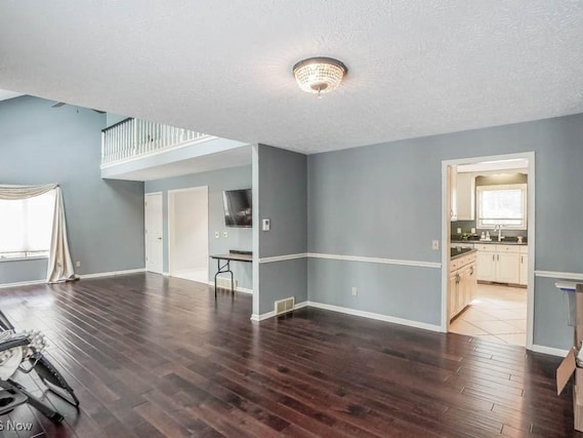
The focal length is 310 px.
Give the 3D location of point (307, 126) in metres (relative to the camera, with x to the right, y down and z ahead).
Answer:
(0.19, -1.06, 3.59)

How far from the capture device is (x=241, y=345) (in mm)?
3562

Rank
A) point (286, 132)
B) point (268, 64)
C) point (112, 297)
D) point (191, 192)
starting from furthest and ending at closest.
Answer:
point (191, 192)
point (112, 297)
point (286, 132)
point (268, 64)

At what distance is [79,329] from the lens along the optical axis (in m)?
4.14

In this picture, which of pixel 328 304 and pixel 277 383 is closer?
pixel 277 383

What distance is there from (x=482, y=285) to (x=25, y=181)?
10.1 metres

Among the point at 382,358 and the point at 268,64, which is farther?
the point at 382,358

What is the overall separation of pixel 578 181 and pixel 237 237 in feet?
17.4

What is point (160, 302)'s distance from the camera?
548 cm

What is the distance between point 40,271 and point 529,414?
29.0 feet

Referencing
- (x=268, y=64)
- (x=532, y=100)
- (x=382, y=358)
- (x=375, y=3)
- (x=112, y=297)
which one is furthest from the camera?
(x=112, y=297)

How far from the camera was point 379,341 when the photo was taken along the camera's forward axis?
11.9 feet

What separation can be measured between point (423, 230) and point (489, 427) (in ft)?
7.69

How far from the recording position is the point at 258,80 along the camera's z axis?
2373 millimetres

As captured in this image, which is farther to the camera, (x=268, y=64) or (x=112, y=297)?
(x=112, y=297)

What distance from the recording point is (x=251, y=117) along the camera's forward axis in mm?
3267

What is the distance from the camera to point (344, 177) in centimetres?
476

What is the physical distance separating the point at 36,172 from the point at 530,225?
30.1 ft

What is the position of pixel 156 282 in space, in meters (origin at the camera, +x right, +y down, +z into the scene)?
(-3.05, 1.44, 7.20)

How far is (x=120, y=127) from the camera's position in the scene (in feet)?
24.7

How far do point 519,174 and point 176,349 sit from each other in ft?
25.0

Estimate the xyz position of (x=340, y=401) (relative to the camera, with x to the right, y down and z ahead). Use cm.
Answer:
(39, 142, 242)

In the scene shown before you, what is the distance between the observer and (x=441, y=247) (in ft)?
12.8
